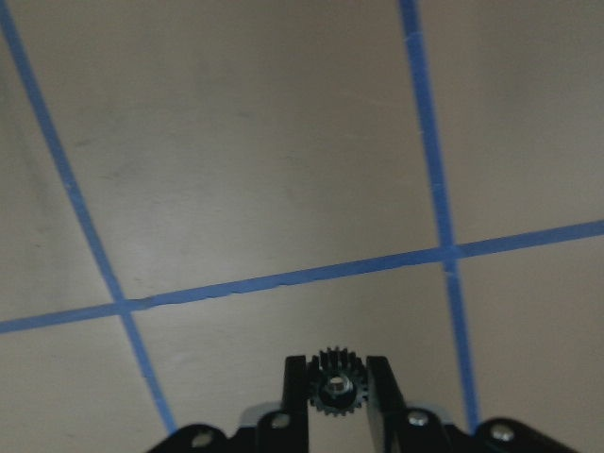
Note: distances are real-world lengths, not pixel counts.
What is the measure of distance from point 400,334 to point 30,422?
0.325m

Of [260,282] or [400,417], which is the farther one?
[260,282]

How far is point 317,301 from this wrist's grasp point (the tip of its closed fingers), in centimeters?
15.4

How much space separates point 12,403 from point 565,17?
0.493 meters

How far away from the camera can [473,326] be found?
309 mm

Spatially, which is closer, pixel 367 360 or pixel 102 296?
pixel 367 360

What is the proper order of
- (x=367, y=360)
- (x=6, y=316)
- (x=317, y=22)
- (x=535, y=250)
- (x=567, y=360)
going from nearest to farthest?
(x=367, y=360) < (x=317, y=22) < (x=535, y=250) < (x=567, y=360) < (x=6, y=316)

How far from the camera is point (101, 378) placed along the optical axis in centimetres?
35.4

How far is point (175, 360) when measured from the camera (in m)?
0.342

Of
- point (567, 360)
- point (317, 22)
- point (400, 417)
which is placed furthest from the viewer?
point (567, 360)

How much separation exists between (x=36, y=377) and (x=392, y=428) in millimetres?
356

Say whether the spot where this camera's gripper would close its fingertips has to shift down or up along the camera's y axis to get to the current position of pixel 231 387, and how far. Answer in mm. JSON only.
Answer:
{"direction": "down", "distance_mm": 69}

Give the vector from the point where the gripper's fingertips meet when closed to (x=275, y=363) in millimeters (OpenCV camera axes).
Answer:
(-34, 47, 175)

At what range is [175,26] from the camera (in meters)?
0.262

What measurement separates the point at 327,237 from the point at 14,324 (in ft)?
0.847

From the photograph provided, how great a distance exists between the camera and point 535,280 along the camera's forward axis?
0.965 ft

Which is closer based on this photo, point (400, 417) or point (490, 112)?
point (400, 417)

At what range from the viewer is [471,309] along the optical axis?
1.001 feet

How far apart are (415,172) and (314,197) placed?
0.218ft

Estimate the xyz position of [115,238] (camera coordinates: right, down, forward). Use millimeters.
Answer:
(-134, 8, 312)

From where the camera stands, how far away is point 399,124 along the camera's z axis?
269 millimetres

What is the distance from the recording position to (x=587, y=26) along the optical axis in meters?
0.243

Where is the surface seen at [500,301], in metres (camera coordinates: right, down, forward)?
(0.135, 0.052, 0.301)

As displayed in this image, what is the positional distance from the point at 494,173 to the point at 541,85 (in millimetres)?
56

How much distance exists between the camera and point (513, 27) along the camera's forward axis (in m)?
0.247

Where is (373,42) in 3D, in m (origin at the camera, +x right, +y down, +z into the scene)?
(0.040, -0.107, 0.256)

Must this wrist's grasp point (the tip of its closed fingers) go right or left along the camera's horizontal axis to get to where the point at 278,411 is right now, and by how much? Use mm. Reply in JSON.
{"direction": "left", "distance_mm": 18}
